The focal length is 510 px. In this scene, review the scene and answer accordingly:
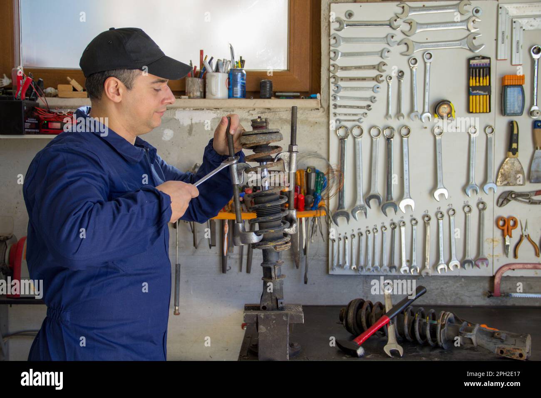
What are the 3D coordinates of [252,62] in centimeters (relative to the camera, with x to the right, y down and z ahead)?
(-10, -79, 299)

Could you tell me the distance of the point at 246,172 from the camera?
1.56m

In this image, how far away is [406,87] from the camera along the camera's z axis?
2.83 meters

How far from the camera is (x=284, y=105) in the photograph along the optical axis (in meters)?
2.84

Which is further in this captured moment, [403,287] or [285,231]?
[403,287]

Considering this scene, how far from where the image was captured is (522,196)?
9.30 ft

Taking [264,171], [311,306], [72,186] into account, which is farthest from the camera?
[311,306]

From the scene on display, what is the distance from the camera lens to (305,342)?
84.4 inches

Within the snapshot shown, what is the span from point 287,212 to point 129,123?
539 millimetres

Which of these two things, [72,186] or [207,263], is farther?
[207,263]

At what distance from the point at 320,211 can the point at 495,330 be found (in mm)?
1010

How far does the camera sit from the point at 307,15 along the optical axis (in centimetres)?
291

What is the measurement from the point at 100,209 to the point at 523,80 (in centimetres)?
247

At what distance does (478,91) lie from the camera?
2.79 meters

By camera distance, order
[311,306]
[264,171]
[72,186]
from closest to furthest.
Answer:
[72,186], [264,171], [311,306]

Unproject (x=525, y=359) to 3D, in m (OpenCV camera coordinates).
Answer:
(0.94, 0.59, 1.89)

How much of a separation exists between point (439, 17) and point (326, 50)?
2.06ft

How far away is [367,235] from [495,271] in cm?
73

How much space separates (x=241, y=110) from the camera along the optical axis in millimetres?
2896

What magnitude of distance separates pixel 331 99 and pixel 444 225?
0.95m

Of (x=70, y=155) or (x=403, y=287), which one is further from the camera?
(x=403, y=287)

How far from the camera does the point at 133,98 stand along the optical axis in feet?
4.73

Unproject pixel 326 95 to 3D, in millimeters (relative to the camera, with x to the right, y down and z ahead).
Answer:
(313, -575, 2873)
